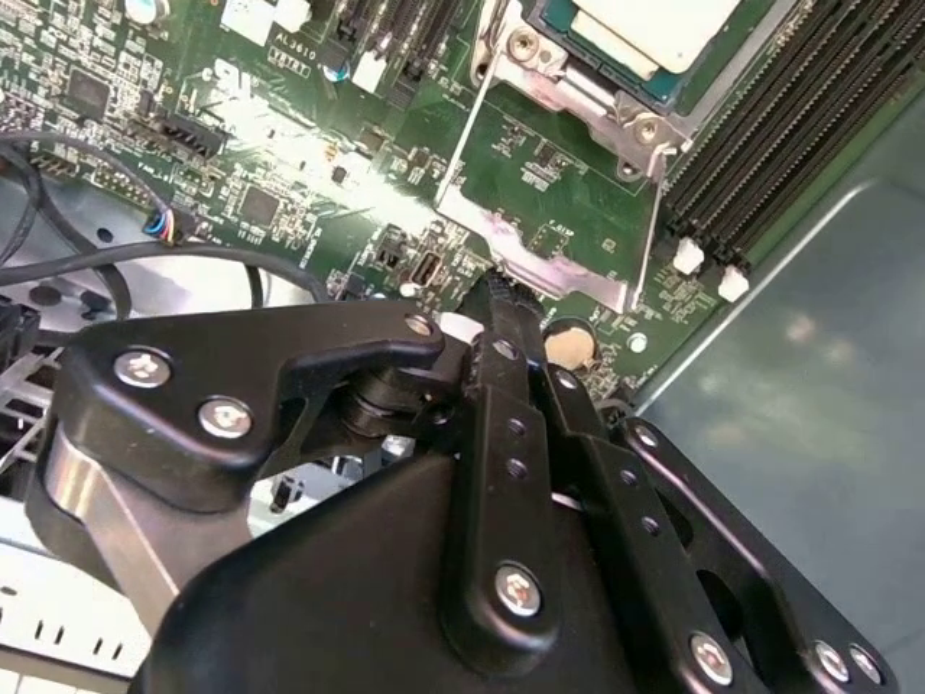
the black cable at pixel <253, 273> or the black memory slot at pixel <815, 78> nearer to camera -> black memory slot
